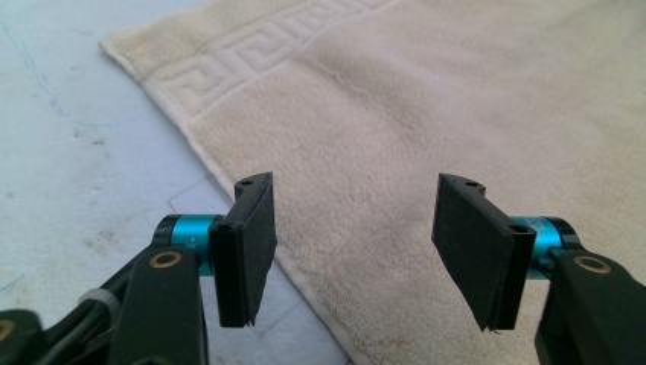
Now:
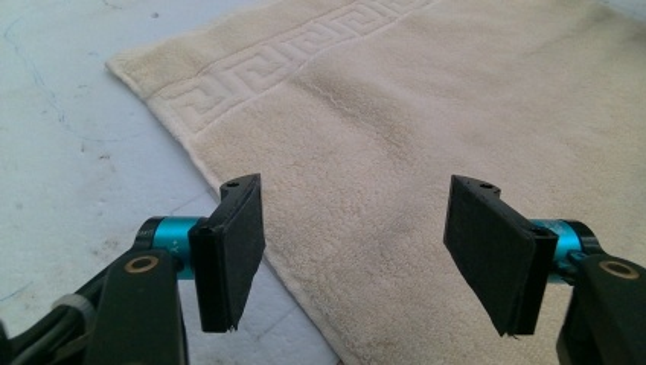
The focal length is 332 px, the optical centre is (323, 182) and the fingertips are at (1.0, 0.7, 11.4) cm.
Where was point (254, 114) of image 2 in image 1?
[256, 96]
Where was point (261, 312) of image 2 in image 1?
[265, 307]
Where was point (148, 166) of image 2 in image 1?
[144, 152]
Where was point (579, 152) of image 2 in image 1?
[610, 133]
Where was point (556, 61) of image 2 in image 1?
[583, 34]
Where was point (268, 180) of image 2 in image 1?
[271, 165]
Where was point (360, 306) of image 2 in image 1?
[371, 301]
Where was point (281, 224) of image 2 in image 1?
[285, 212]
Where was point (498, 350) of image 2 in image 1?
[522, 349]
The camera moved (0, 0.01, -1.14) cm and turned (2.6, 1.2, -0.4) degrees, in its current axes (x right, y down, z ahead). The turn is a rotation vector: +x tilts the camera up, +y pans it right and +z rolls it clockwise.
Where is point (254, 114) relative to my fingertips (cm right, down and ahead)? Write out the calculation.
Same point in image 1: (256, 96)
Lens distortion: small
Corrected for the turn = (256, 96) rotated by (-2.6, -1.2, 0.4) degrees = (250, 111)
Shift in x = 250 - 254 = -4 px, too small to triangulate
Depth by eye ≈ 19.5 cm
Right of the camera = (x - centre x) × depth / focal length = (254 - 323) × 19.5 / 332 = -4.1 cm
Down from the camera = (y - centre y) × depth / focal length = (114 - 182) × 19.5 / 332 = -4.0 cm
Offset = (right, down, depth) - fingertips = (-4.1, -4.0, 19.5) - (1.0, 0.7, 11.4) = (-5.1, -4.7, 8.1) cm
Between the fingers? no
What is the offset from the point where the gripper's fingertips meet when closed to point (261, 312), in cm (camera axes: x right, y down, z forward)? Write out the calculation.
Same point in image 1: (265, 307)
Lens distortion: small
Corrected for the turn = (265, 307) rotated by (-2.6, -1.2, 0.4) degrees = (256, 325)
Shift in y = 325 - 312 = 13 px
Pixels from centre = 325 - 182 = 143 px
Depth = (focal length × move down - pixels from centre × move ahead) / shift = (332 × 0.01 - 143 × (-1.14)) / 13 = (3.32 - (-163.02)) / 13 = 166.34 / 13 = 12.8 cm
Right of the camera = (x - centre x) × depth / focal length = (261 - 323) × 12.8 / 332 = -2.4 cm
Down from the camera = (y - centre y) × depth / focal length = (312 - 182) × 12.8 / 332 = 5.0 cm
Offset = (right, down, depth) - fingertips = (-2.4, 5.0, 12.8) - (1.0, 0.7, 11.4) = (-3.4, 4.3, 1.4) cm
Between the fingers? no
